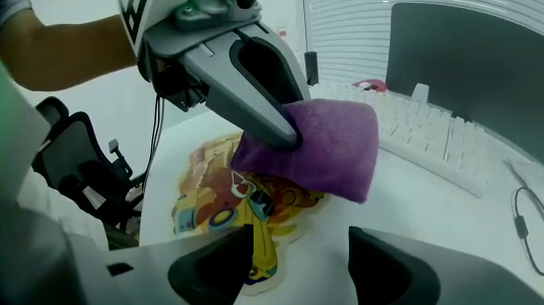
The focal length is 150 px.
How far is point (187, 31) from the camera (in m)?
0.09
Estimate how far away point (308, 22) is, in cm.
50.3
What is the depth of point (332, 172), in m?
0.11
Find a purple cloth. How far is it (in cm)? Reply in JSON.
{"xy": [328, 147], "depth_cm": 11.4}
